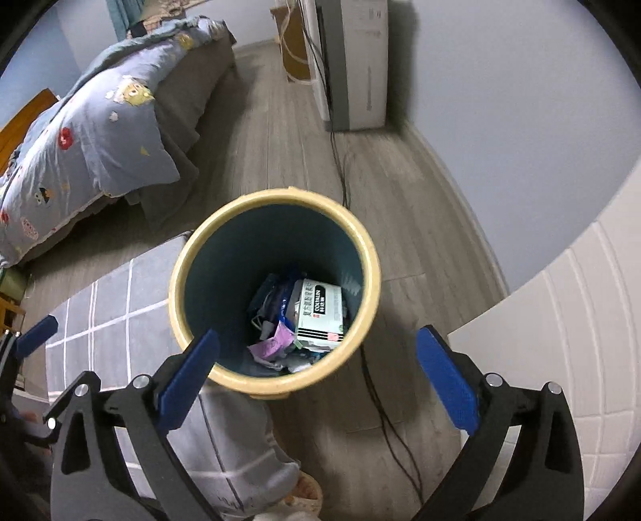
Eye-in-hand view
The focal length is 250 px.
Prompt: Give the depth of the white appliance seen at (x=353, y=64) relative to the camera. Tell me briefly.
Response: I'd say 589 mm.

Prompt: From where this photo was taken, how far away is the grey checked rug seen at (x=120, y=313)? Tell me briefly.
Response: It's 312 mm away.

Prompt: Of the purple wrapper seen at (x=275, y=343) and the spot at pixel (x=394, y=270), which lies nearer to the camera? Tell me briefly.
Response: The purple wrapper seen at (x=275, y=343) is in front.

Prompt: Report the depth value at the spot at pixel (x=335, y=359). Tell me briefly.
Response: It's roughly 223 mm from the lens.

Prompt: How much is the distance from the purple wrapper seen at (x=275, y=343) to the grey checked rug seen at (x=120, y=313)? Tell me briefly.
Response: That's roughly 280 mm.

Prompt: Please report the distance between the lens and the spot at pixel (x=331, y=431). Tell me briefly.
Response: About 400 mm from the camera.

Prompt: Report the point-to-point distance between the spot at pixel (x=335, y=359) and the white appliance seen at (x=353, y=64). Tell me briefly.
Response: Just about 814 mm.

